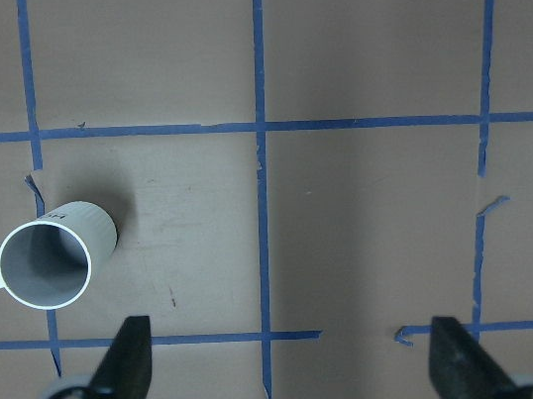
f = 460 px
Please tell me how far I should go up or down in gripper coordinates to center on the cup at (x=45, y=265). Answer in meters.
0.081m down

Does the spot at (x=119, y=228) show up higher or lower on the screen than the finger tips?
Higher

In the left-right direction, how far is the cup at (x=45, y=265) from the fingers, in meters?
0.225m left

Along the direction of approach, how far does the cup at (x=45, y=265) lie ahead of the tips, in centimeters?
About 29.8cm

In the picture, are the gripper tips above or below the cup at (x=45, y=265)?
Below

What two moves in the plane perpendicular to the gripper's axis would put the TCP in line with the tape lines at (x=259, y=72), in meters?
0.007m left and 0.115m up

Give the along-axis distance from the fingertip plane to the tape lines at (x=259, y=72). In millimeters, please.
About 331mm

